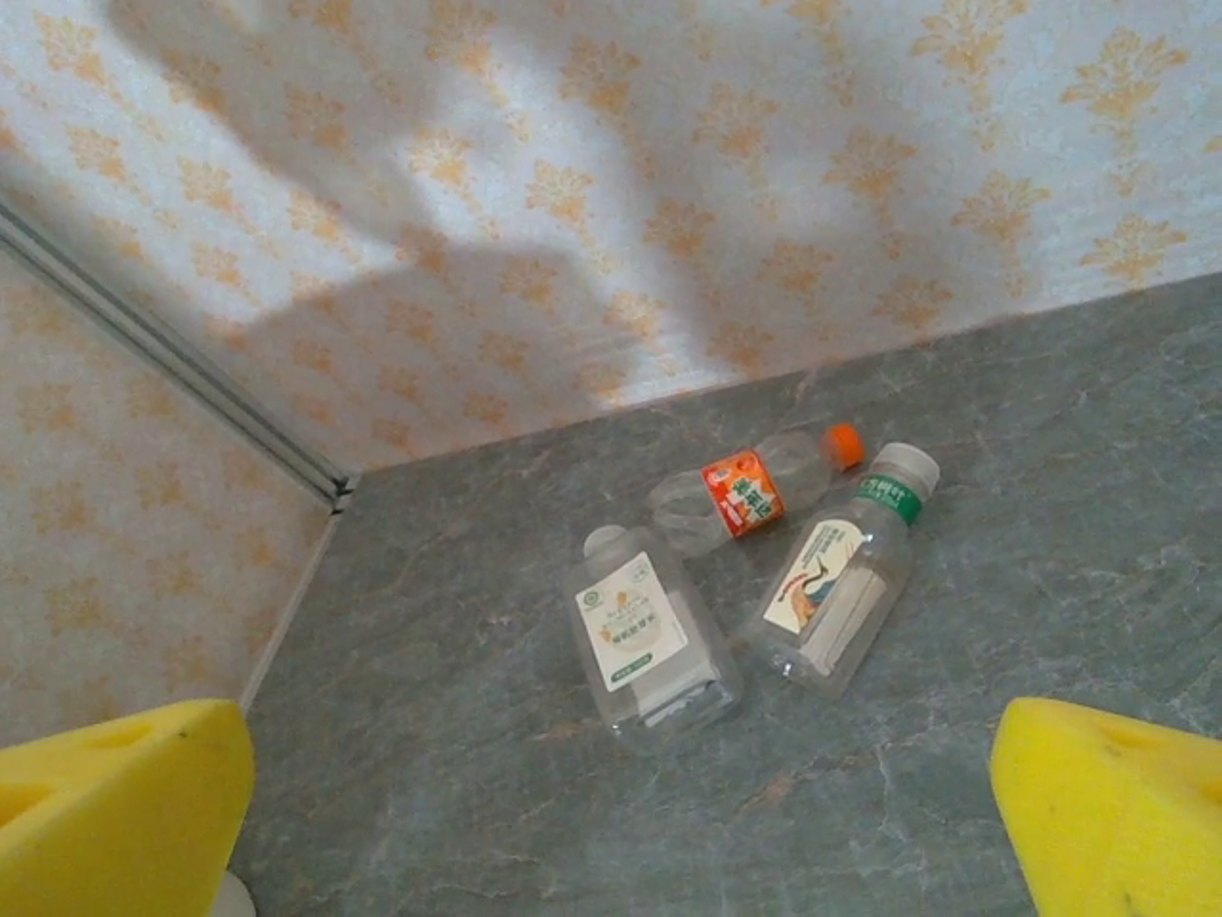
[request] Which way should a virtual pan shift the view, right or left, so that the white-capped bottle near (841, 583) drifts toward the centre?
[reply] Right
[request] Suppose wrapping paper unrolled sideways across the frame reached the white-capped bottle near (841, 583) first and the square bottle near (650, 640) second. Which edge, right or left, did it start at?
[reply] Right
